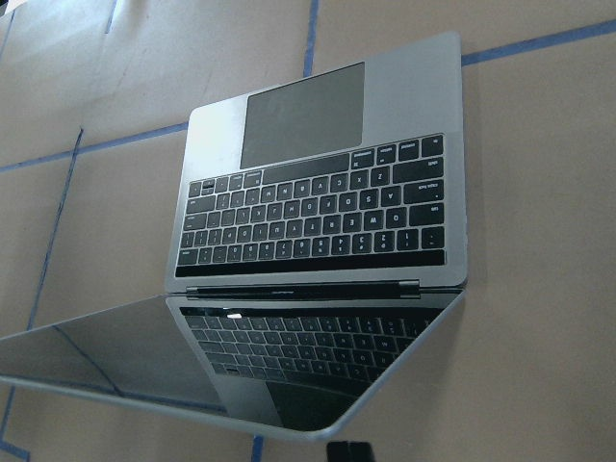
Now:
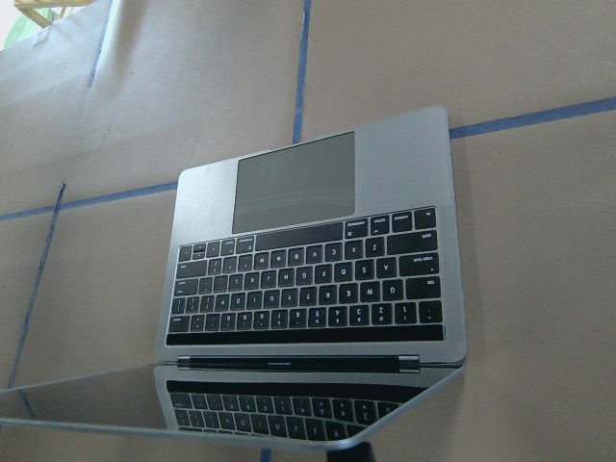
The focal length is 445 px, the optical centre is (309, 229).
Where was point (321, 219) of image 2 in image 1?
[328, 151]
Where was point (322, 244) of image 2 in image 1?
[328, 176]
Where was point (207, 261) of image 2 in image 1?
[215, 196]
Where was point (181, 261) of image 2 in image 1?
[191, 197]
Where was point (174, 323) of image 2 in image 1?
[183, 256]
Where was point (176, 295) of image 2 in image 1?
[185, 230]
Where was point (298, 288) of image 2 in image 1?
[303, 219]
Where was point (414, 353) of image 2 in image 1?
[414, 278]
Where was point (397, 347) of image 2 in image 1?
[398, 273]
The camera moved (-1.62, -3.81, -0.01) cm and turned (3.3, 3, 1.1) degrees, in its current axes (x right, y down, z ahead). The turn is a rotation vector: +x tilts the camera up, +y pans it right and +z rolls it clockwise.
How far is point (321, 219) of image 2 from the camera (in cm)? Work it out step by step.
In image 1: (328, 151)
Lens distortion: small
With the camera's turn undone = (328, 151) rotated by (-3.3, -3, -1.1) degrees = (303, 177)
Shift in y = 177 - 219 = -42 px
Pixels from centre = 177 - 229 = -52 px
Depth = (focal length * move down - pixels from centre * move ahead) / shift = (445 * (-3.81) - (-52) * (-0.01)) / (-42) = (-1695.45 - 0.52) / (-42) = -1695.97 / (-42) = 40.4 cm
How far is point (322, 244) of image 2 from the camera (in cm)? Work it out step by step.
In image 1: (328, 176)
Lens distortion: small
With the camera's turn undone = (328, 176) rotated by (-3.3, -3, -1.1) degrees = (304, 202)
Shift in y = 202 - 244 = -42 px
Pixels from centre = 202 - 229 = -27 px
Depth = (focal length * move down - pixels from centre * move ahead) / shift = (445 * (-3.81) - (-27) * (-0.01)) / (-42) = (-1695.45 - 0.27) / (-42) = -1695.72 / (-42) = 40.4 cm
